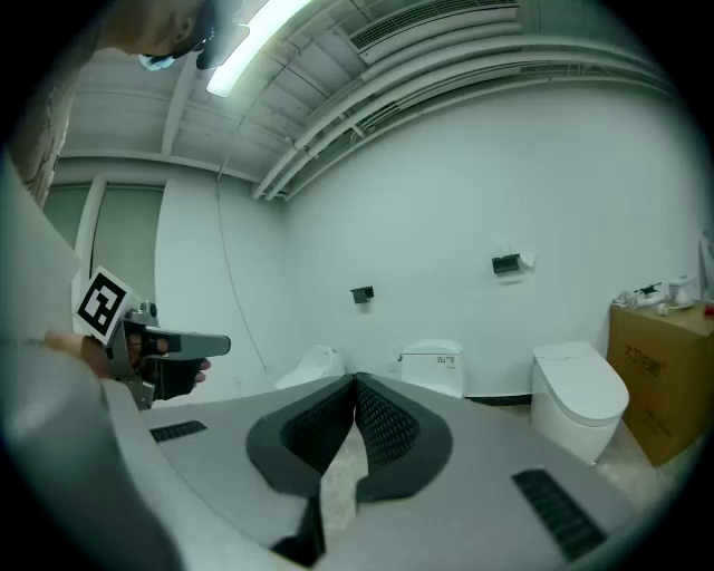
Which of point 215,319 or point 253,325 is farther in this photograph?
point 253,325

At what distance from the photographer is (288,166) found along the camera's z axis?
5.876ft

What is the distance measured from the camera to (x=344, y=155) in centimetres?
156.5

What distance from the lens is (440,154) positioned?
1086 millimetres

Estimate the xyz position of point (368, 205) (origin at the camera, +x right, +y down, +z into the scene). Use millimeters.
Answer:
(123, -770, 1510)

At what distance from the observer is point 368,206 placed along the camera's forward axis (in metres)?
1.511

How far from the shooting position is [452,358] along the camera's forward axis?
2.793 ft

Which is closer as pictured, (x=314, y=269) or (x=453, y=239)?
(x=453, y=239)

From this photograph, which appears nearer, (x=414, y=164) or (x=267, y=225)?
(x=414, y=164)

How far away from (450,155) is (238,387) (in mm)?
2924

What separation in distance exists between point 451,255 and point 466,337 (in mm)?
611

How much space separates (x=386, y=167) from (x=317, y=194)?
0.946 metres

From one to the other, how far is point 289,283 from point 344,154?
1728 millimetres

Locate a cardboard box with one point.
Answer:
[664,380]

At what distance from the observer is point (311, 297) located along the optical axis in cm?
203.3

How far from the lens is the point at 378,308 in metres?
1.505

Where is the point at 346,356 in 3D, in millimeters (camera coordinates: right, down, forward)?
(-102, 763, 1754)

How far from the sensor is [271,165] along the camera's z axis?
1868 millimetres
